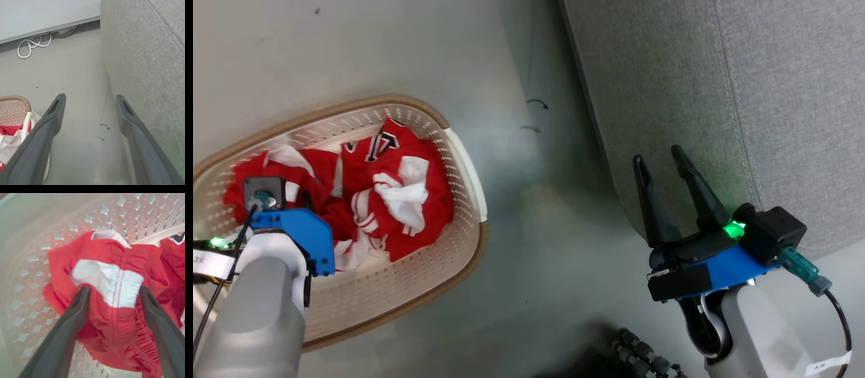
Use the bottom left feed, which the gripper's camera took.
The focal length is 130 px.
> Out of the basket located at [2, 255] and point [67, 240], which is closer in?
The basket located at [2, 255]
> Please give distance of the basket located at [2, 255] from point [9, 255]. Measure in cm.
About 0.4 cm
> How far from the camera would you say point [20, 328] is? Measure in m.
About 0.121 m
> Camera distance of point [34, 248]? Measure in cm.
About 10.4 cm
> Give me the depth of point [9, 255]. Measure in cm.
About 9.3 cm
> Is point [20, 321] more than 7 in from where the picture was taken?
No
